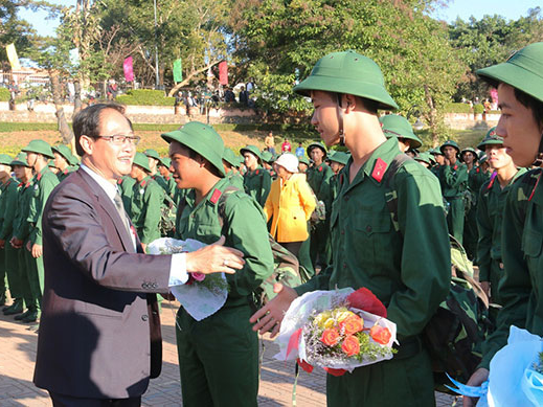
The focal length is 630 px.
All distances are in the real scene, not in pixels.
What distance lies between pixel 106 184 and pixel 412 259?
5.50 ft

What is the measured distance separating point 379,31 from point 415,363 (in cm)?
3196

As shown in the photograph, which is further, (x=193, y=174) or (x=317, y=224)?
(x=317, y=224)

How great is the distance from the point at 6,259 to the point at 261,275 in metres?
7.79

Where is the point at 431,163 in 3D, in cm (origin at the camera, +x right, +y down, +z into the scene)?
(324, -80, 1265)

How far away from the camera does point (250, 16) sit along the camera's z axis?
37.4m

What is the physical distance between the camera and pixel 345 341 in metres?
2.28

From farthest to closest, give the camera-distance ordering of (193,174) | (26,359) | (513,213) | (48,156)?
(48,156) > (26,359) > (193,174) > (513,213)

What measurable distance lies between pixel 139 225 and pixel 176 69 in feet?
121

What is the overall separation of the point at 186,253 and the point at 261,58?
38.2 m

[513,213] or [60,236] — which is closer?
[513,213]

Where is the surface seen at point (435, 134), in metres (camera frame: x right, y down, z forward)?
(9.55, -4.01, 36.31)

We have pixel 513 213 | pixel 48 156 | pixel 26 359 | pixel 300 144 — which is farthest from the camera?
pixel 300 144

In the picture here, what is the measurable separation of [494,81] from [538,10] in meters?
69.5

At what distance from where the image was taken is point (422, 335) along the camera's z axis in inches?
108

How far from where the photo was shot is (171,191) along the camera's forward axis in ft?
45.2

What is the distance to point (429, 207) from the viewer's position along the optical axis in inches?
99.8

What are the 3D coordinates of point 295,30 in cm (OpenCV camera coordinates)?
(137, -979, 3557)

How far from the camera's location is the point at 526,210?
232 cm

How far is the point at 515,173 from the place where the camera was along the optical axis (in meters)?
5.98

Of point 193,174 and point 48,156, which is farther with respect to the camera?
point 48,156

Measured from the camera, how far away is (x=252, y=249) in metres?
3.76

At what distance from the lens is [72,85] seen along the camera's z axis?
39424 millimetres
